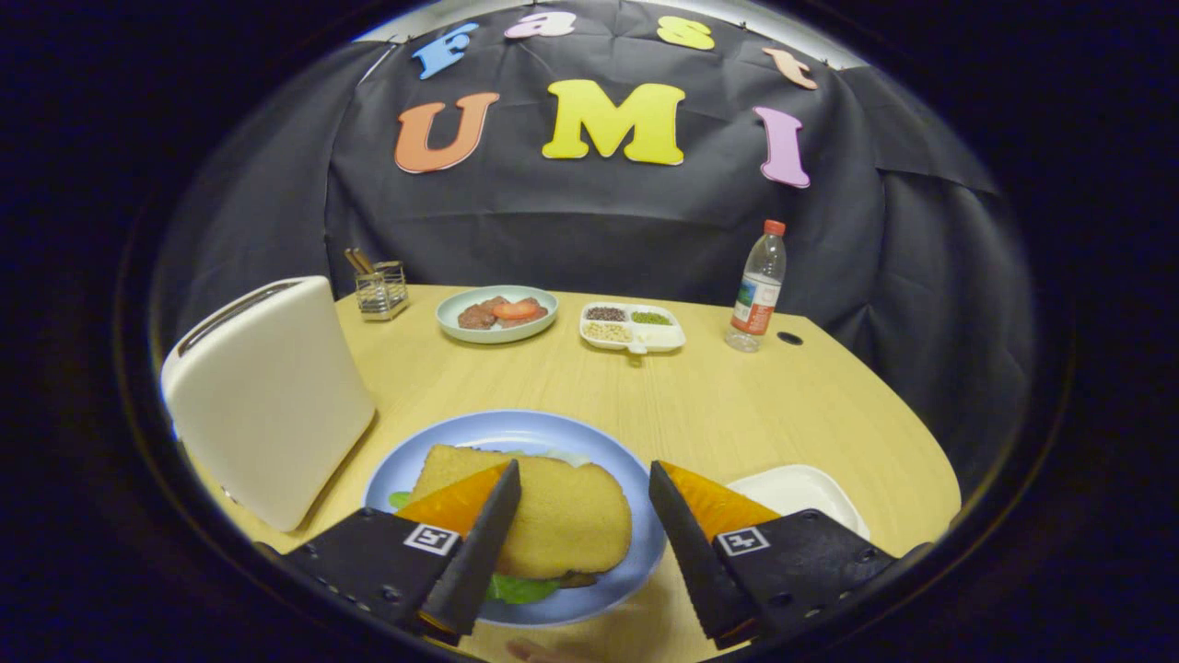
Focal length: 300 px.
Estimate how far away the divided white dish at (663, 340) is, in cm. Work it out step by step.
Physical size ~ 16.4 cm
Edge pixels: (578, 325), (683, 332)
Size in the image = sqrt((683 - 578)**2 + (332 - 325)**2) = 105 px
Depth = focal length * physical size / size in the image = 300 * 16.4 / 105 = 46.9 cm
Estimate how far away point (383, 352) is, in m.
0.35
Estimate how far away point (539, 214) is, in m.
0.65
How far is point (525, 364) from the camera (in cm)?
36.3
